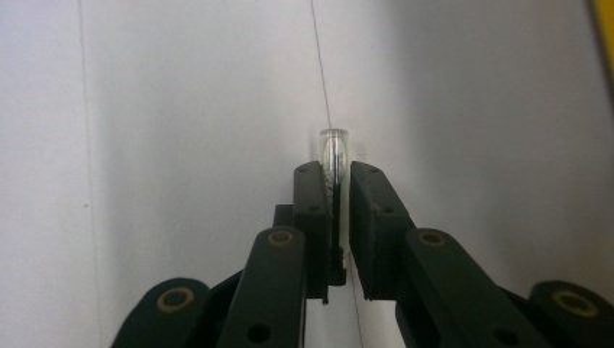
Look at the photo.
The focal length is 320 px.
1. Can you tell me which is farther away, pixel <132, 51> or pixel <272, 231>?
pixel <132, 51>
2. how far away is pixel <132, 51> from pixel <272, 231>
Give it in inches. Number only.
4.0
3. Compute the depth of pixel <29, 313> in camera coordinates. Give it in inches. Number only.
4.5
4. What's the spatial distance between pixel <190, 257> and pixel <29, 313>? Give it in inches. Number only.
2.4
